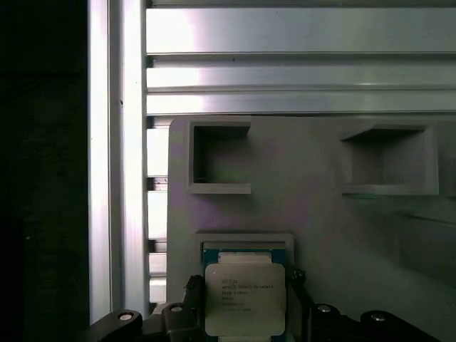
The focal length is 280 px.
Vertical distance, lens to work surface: 183 millimeters
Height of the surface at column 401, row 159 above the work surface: 26 millimeters
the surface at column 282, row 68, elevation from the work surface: 0 millimeters
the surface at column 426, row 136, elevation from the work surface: 45 millimeters
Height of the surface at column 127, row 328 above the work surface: 83 millimeters
